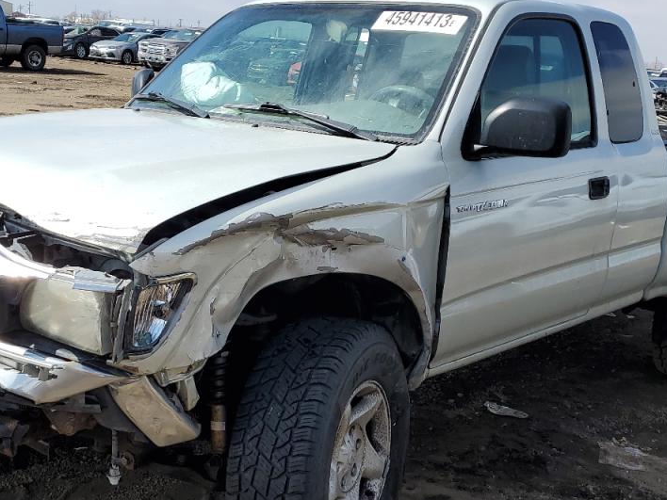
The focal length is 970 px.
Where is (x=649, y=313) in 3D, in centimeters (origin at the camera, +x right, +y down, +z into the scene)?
(239, 48, 757)

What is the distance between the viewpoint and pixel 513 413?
200 inches

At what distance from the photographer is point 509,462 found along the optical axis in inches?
175

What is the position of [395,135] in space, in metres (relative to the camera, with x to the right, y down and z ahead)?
(0.22, -0.42, 3.60)

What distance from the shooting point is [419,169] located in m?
3.40

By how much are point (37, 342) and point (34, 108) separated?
1554 centimetres

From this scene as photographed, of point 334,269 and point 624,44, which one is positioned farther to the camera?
point 624,44

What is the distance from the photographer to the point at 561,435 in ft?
16.0

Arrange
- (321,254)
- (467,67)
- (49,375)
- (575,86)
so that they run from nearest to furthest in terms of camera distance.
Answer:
(49,375)
(321,254)
(467,67)
(575,86)

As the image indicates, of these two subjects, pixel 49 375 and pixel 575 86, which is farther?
pixel 575 86

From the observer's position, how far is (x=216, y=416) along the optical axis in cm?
298

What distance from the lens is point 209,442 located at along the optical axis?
302 centimetres

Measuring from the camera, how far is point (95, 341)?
2.51 metres

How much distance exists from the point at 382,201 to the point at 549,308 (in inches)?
55.4

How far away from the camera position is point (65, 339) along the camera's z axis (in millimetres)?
2570

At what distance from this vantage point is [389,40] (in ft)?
12.8

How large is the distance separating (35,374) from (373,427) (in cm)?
129

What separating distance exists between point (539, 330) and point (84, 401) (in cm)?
232

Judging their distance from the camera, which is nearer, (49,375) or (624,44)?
(49,375)

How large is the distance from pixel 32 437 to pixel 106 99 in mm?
18567

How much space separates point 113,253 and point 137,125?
1.26 meters

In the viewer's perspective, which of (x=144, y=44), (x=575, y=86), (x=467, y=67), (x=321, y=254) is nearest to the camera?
(x=321, y=254)

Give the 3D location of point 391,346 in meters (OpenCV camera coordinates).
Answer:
(0.19, 0.33, 3.28)
